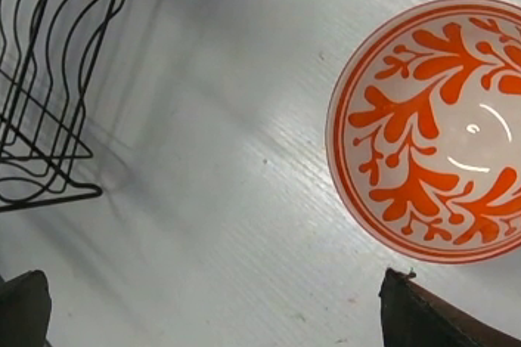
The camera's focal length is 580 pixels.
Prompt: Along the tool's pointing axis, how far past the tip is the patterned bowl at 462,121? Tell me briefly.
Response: To be level with the patterned bowl at 462,121, the gripper must still advance 14.1 cm.

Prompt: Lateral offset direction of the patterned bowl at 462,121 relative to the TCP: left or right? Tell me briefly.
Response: For alignment with the patterned bowl at 462,121, the direction of travel is right.

